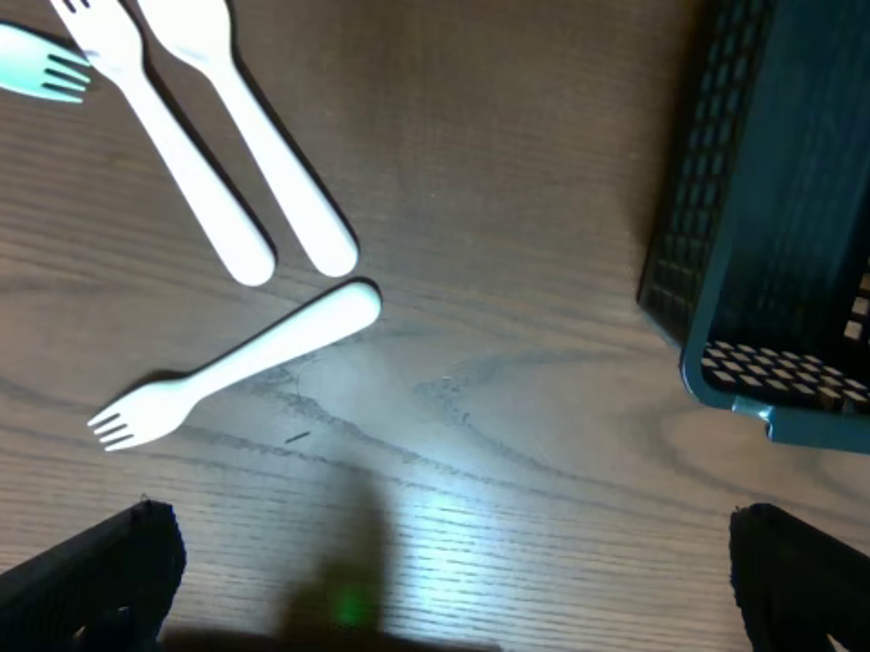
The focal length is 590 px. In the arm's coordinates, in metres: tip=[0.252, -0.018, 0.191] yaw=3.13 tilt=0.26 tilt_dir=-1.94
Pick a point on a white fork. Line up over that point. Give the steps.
White fork: pixel (149, 410)
Going straight down, the gripper lands at: (406, 309)
Offset right in the picture: about -0.128 m
Offset up in the picture: about -0.049 m
Picture right, in the arm's axes = (cos(yaw), sin(yaw)) = (cos(3.13), sin(3.13)) = (-1.000, 0.012)
Picture up, in the arm's axes = (-sin(yaw), cos(yaw)) = (-0.012, -1.000)
Move = offset right * picture right + offset up * picture up = -0.128 * (-1.000, 0.012) + (-0.049) * (-0.012, -1.000) = (0.129, 0.047) m
New position = tip + move = (0.252, -0.018) + (0.129, 0.047) = (0.381, 0.029) m
Length of the move = sqrt(0.129^2 + 0.047^2) = 0.137 m
Lined up to begin with (within 0.02 m)? 0.137 >= 0.02, so no
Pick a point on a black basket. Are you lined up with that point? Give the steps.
Black basket: pixel (831, 292)
Going straight down, the gripper lands at: (406, 309)
Offset right in the picture: about 0.218 m
Offset up in the picture: about 0.010 m
Picture right, in the arm's axes = (cos(yaw), sin(yaw)) = (cos(3.13), sin(3.13)) = (-1.000, 0.012)
Picture up, in the arm's axes = (-sin(yaw), cos(yaw)) = (-0.012, -1.000)
Move = offset right * picture right + offset up * picture up = 0.218 * (-1.000, 0.012) + 0.010 * (-0.012, -1.000) = (-0.218, -0.007) m
New position = tip + move = (0.252, -0.018) + (-0.218, -0.007) = (0.034, -0.025) m
Length of the move = sqrt((-0.218)^2 + (-0.007)^2) = 0.218 m
Lined up (within 0.02 m)? 0.218 >= 0.02, so no
